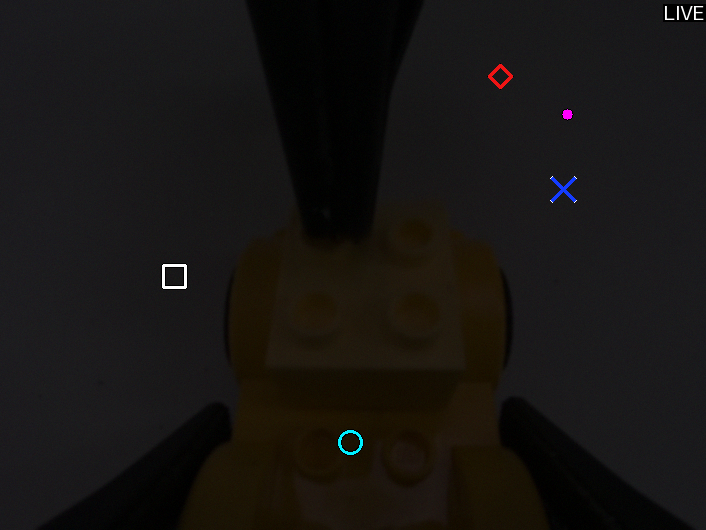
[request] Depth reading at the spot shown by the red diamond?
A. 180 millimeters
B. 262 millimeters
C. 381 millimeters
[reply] A
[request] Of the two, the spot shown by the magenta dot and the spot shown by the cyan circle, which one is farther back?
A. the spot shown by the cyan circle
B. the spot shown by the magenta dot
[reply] B
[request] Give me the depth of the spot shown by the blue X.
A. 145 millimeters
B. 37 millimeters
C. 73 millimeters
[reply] A
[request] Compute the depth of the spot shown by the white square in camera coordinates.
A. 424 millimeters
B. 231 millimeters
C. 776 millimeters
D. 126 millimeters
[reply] D
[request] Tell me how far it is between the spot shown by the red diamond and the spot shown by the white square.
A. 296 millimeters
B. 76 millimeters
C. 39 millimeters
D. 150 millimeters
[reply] D
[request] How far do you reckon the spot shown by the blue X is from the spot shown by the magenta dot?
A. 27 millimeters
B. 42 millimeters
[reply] B
